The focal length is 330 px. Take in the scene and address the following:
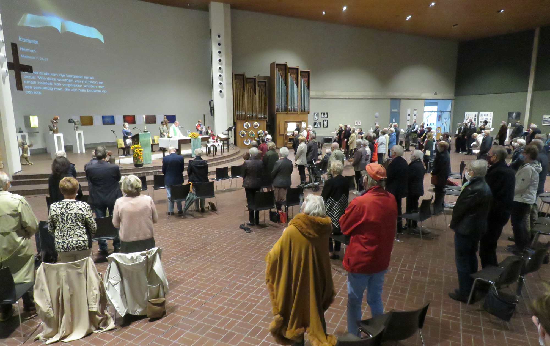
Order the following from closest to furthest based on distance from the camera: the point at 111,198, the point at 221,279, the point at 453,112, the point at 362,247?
the point at 362,247 → the point at 221,279 → the point at 111,198 → the point at 453,112

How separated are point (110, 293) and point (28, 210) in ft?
3.98

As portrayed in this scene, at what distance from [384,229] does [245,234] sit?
342 centimetres

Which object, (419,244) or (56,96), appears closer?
(419,244)

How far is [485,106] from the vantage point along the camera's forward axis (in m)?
22.0

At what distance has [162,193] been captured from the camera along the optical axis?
344 inches

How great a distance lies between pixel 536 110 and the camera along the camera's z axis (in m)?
19.6

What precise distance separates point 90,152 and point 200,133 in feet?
15.4

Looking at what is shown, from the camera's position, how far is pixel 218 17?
15.4 metres

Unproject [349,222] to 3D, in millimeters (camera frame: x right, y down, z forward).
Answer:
(606, 401, 2680)

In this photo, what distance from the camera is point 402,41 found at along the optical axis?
2122 centimetres

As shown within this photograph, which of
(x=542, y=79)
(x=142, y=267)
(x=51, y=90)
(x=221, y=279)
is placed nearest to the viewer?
(x=142, y=267)

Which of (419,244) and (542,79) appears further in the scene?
(542,79)

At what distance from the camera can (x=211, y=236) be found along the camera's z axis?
5.63 m

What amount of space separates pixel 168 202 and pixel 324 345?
502 cm

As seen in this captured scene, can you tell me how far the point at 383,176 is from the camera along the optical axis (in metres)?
2.78

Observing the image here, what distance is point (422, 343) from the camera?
2877 millimetres

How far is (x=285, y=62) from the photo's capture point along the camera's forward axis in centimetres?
1792

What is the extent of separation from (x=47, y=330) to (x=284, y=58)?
687 inches

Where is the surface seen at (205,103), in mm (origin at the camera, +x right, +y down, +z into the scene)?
(-3692, -3678, 17547)

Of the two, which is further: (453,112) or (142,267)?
(453,112)

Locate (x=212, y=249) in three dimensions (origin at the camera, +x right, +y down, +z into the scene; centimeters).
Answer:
(-96, 118, 505)

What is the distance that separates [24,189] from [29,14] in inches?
299
